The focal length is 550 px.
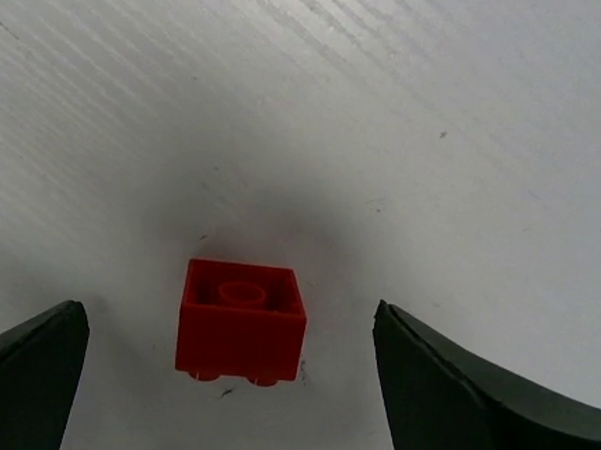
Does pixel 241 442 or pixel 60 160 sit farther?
pixel 241 442

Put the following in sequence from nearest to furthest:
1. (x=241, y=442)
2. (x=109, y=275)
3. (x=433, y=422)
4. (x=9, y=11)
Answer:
(x=433, y=422)
(x=9, y=11)
(x=109, y=275)
(x=241, y=442)

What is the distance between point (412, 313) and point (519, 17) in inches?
3.47

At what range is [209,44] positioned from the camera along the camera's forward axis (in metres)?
0.143

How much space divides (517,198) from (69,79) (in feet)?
0.428

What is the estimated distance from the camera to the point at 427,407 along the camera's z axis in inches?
4.18

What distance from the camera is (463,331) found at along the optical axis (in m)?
0.180

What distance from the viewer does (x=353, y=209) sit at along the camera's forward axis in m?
0.162

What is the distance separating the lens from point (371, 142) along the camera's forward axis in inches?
6.17

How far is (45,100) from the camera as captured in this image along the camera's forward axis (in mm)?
142

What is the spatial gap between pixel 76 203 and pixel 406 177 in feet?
0.310

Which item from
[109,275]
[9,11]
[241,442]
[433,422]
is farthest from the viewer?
[241,442]

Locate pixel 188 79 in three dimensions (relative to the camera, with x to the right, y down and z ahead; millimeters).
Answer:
(-30, -38, 145)

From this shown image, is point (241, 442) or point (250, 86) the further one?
point (241, 442)

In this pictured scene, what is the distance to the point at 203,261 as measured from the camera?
0.160 metres

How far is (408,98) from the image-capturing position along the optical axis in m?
0.154

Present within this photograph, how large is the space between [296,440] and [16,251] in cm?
11.0

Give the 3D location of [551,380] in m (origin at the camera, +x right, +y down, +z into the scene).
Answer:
(0.085, 0.053, 0.190)

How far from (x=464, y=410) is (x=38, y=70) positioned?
128mm

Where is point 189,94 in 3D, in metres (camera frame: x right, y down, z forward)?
(-0.030, -0.035, 0.146)

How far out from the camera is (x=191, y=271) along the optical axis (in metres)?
0.153

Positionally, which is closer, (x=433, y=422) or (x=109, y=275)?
(x=433, y=422)

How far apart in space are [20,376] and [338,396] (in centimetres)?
10.8
